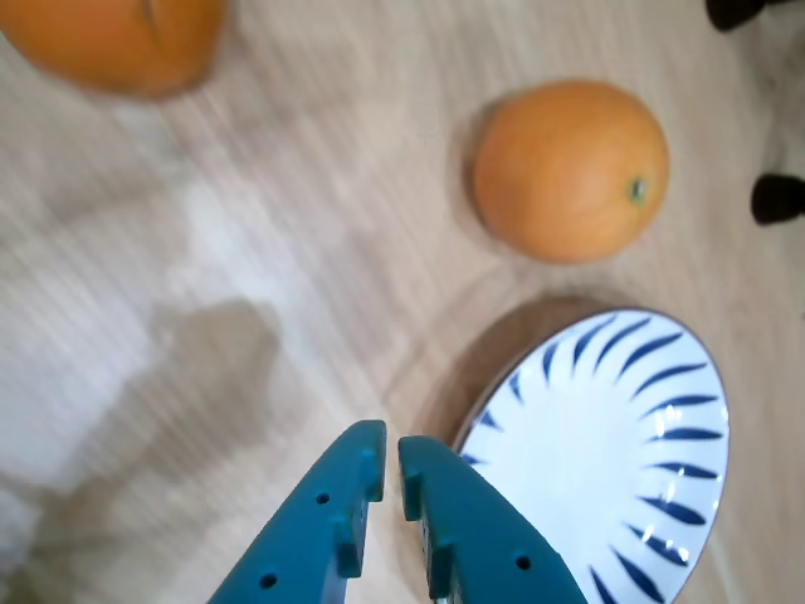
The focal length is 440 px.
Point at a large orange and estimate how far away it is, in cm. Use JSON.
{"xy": [569, 171], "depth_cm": 17.9}
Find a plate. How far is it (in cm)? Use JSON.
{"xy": [684, 529], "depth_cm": 29.3}
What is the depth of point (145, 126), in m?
0.164
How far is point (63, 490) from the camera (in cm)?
17.3
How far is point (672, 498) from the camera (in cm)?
29.8
